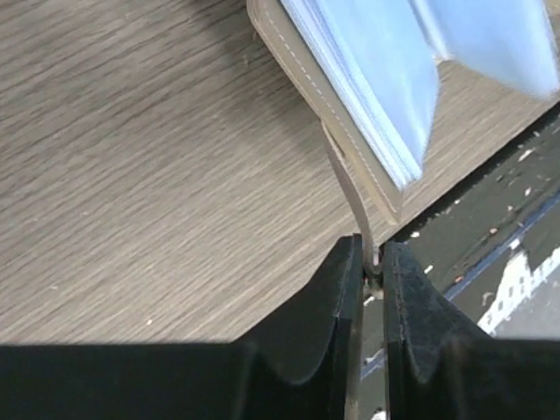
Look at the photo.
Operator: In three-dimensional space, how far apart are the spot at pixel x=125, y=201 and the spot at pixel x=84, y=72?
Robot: Approximately 1.7 inches.
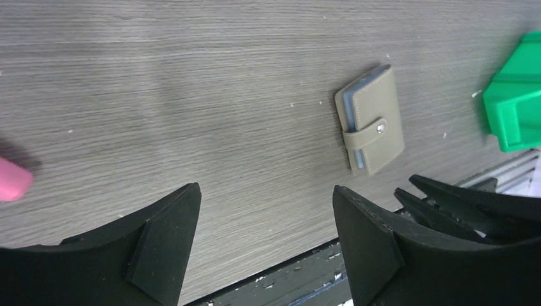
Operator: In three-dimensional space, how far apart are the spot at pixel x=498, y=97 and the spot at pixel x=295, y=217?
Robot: Approximately 14.4 inches.
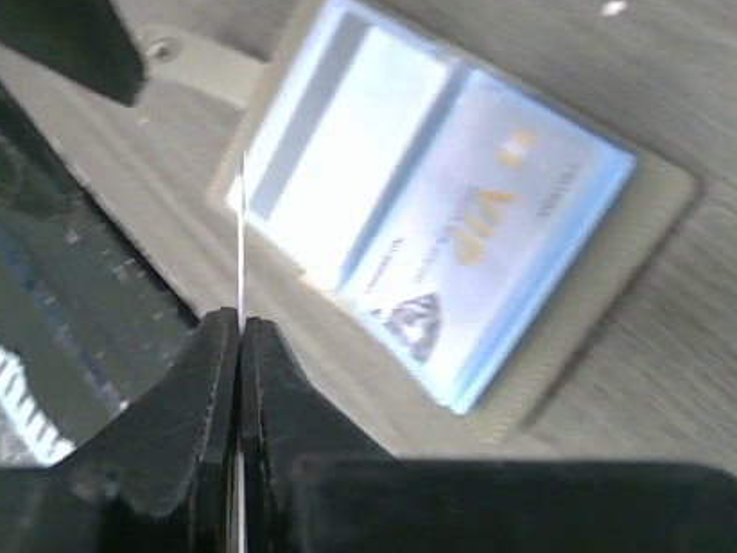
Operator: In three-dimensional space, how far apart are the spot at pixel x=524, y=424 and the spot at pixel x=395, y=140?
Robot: Approximately 4.2 inches.
